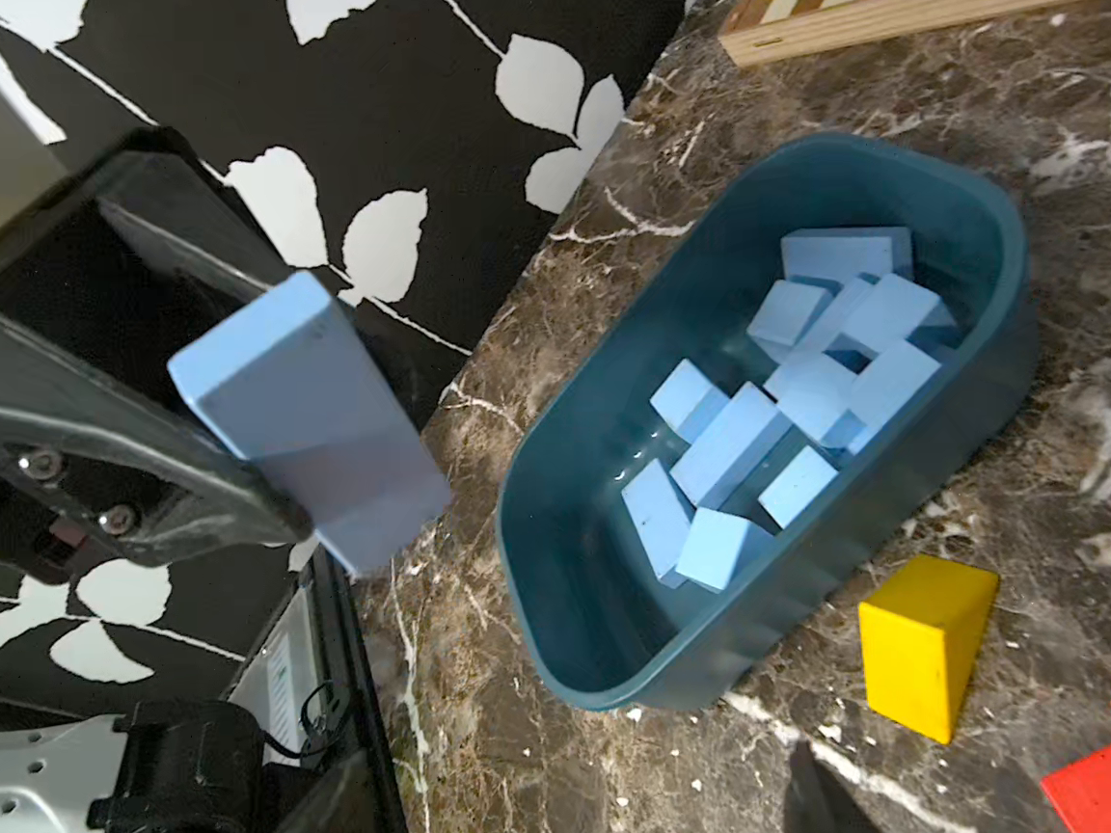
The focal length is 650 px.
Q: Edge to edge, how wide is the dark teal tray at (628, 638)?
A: Around 16.5 cm
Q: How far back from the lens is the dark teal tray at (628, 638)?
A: Around 32.6 cm
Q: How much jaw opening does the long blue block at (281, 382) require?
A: Around 2.7 cm
